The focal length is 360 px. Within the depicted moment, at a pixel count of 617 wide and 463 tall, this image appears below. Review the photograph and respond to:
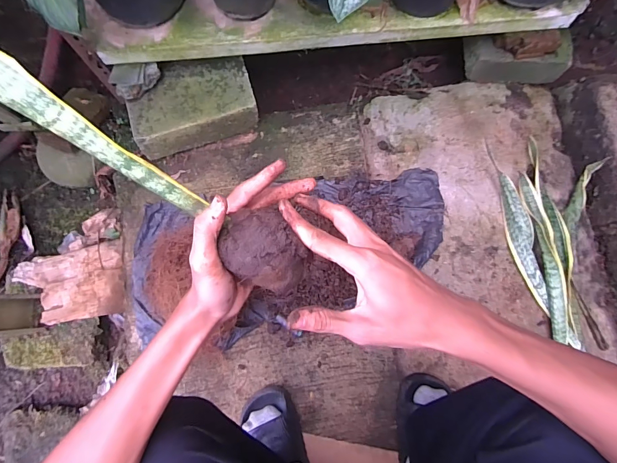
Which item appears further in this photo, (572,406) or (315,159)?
(315,159)

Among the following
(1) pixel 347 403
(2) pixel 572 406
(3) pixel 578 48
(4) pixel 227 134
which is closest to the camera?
(2) pixel 572 406

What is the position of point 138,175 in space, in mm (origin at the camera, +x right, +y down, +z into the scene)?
(-122, -40, 256)

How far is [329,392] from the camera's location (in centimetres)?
70.2

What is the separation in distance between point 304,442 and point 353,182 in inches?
21.13

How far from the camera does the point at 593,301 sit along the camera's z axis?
732 millimetres

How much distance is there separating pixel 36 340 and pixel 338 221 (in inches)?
29.88

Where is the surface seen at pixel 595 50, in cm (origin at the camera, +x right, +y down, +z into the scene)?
(82.2, -52.0, 102.4)

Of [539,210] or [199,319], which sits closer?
[199,319]

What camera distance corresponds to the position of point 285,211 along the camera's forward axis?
0.28m

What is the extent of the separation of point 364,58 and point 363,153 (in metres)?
0.33

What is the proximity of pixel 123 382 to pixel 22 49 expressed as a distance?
116.9 centimetres

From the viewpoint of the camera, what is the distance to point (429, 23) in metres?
0.71

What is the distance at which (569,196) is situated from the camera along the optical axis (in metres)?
0.78

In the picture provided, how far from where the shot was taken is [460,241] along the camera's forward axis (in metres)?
0.76

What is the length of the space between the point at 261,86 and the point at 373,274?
826mm

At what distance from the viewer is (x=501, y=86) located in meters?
0.85

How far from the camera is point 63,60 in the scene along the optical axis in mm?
1021

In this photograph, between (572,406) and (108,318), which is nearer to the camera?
(572,406)

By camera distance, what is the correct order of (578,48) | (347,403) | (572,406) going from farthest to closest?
(578,48)
(347,403)
(572,406)

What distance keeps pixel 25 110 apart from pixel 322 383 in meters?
0.64

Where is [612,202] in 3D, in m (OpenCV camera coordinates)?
(0.713, -0.067, 0.838)

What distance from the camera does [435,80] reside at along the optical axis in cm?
98.1
